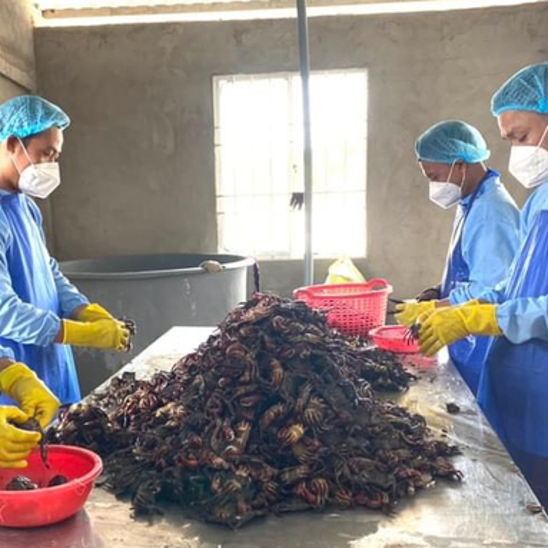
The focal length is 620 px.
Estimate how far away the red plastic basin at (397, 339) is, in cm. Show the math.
Edge pixels: (370, 339), (416, 339)
Actual size ≈ 24.9 cm
Size in the image = 416 − 370 = 46 px
Depth = focal length × actual size ÷ size in the image = 620 × 24.9 ÷ 46 = 335.6 cm
